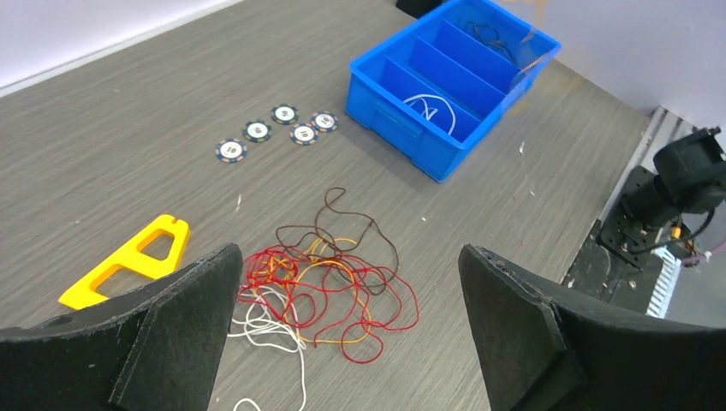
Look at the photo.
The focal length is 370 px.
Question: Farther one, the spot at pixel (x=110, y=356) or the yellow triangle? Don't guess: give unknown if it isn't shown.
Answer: The yellow triangle.

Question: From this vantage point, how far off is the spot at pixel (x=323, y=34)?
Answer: Approx. 66.2 cm.

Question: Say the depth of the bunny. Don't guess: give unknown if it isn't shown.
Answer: unknown

